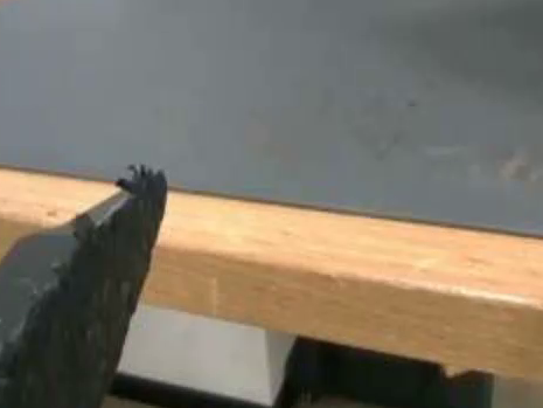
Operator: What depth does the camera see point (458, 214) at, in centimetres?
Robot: 20.7cm.
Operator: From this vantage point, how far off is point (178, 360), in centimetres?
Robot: Looks like 128.0cm.
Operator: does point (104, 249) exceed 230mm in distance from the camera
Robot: no
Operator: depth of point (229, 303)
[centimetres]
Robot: Somewhere near 21.5cm.
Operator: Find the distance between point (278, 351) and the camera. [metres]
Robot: 1.212m.
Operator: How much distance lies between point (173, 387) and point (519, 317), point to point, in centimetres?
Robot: The distance is about 119.6cm.
